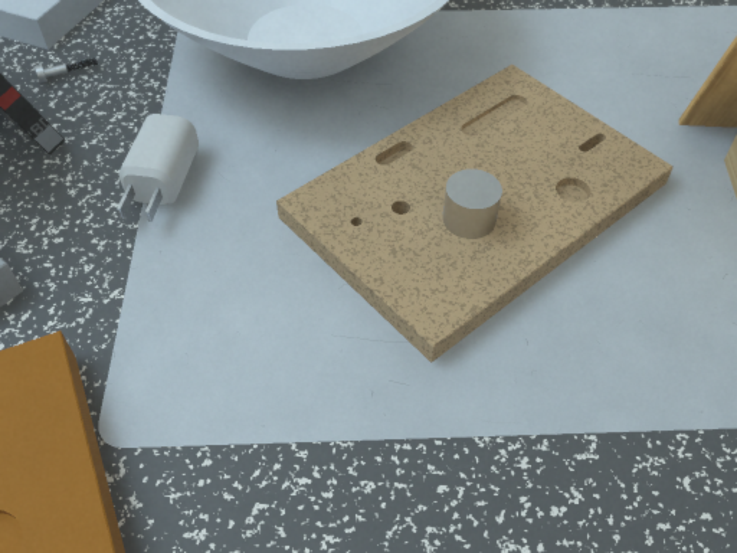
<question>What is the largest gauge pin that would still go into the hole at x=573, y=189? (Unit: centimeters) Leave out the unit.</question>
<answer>1.5</answer>
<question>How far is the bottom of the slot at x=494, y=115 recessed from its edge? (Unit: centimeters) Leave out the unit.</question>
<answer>0.3</answer>
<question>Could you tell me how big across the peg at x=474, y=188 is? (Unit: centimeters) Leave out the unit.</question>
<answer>2.3</answer>
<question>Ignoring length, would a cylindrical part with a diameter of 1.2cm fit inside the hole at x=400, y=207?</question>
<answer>No</answer>
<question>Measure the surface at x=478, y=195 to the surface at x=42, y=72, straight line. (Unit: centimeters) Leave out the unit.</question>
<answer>24.3</answer>
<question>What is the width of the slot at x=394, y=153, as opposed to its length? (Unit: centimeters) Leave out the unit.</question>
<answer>0.8</answer>
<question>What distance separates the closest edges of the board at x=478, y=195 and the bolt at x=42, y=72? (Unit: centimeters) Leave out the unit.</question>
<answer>15.0</answer>
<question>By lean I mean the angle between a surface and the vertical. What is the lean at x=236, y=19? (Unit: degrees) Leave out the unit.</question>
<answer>47</answer>
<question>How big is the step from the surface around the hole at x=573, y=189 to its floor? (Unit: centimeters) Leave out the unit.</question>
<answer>0.5</answer>
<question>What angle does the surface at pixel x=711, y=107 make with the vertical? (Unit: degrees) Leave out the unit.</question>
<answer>18</answer>
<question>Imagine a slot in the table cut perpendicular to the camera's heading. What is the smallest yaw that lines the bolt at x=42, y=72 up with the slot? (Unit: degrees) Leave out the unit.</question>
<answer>24</answer>
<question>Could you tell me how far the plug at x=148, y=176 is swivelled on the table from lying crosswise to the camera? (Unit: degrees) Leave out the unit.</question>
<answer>82</answer>
